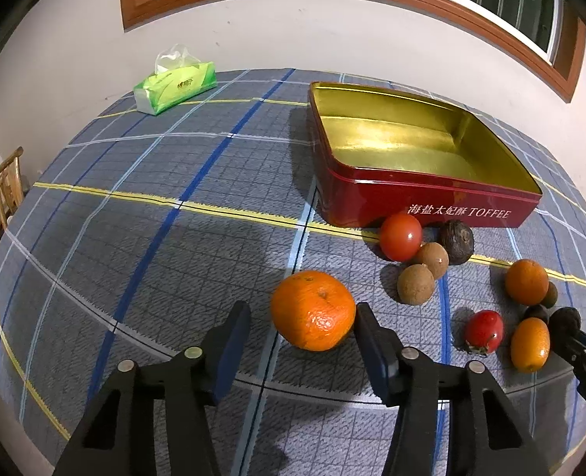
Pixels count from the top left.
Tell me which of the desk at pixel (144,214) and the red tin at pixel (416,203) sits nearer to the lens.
The red tin
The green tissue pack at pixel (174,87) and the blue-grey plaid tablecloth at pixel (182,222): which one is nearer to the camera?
The blue-grey plaid tablecloth
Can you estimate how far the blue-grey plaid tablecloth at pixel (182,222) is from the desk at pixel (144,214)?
Around 4.5 cm
